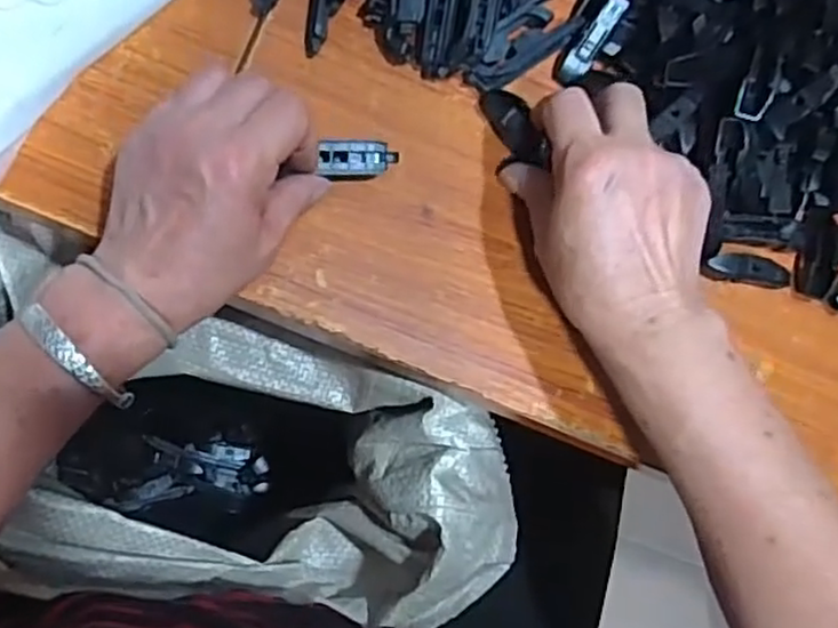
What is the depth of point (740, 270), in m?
0.427
